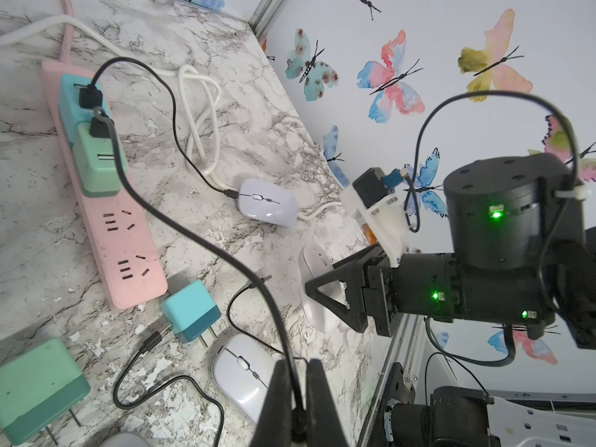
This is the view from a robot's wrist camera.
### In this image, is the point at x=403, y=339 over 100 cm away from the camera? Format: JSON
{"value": false}

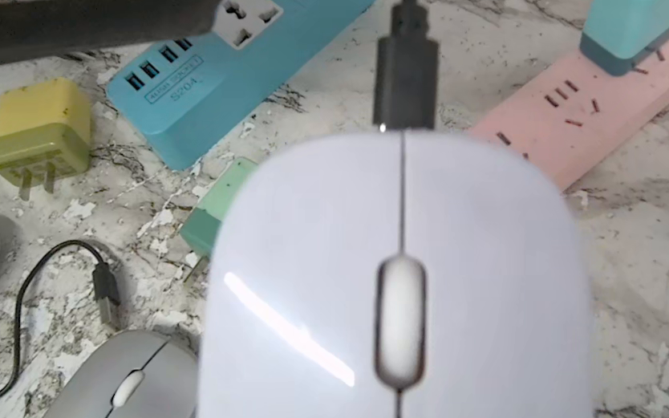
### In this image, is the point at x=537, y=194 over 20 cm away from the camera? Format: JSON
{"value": false}

